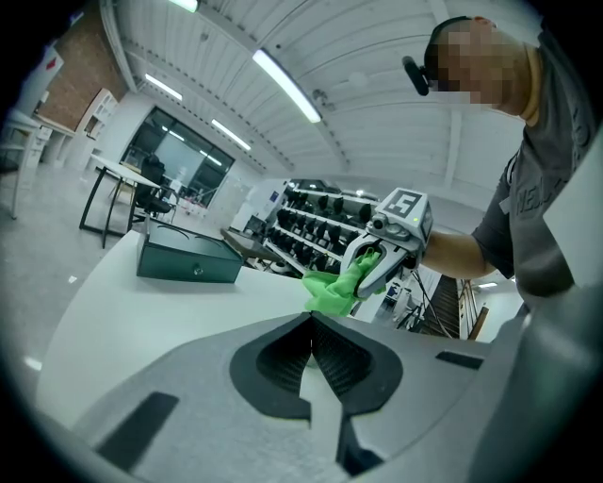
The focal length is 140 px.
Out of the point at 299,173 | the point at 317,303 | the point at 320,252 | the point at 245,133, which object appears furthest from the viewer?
the point at 299,173

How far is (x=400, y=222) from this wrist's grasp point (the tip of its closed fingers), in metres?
0.18

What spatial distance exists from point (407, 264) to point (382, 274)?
0.08m

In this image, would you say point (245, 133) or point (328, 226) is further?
point (245, 133)

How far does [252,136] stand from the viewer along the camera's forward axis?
2.88 metres

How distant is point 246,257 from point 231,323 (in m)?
1.22

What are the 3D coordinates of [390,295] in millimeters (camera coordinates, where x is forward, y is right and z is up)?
(4295, 2882, -1901)

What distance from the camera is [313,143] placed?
2595mm

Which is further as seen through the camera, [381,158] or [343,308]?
[381,158]

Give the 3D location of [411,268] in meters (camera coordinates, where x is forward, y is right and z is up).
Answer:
(0.209, 0.179, -0.048)

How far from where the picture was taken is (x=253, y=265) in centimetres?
261.9

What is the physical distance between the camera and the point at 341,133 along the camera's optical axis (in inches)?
78.80

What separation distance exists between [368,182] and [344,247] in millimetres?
1563

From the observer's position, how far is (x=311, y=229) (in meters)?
2.12

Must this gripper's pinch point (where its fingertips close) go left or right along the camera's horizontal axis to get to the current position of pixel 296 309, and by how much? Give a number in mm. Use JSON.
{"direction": "left", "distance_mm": 40}

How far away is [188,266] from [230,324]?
0.471ft

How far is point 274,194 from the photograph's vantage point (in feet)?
17.30

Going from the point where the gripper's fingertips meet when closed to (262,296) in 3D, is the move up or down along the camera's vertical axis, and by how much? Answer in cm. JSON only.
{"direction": "down", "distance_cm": 10.8}

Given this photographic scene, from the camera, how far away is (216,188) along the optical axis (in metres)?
4.26

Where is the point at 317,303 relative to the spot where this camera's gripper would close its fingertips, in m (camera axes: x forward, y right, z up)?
(0.058, 0.006, -0.025)

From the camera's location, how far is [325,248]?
2070mm

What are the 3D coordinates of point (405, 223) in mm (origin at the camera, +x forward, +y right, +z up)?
(184, 146, 26)

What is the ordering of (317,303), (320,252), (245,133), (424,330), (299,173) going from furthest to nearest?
(299,173)
(245,133)
(424,330)
(320,252)
(317,303)

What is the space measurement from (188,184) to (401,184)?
5.69 m

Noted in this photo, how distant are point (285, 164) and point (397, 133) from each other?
9.805ft

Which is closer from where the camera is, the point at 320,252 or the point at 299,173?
the point at 320,252

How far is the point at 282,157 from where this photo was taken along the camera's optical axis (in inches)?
139.98
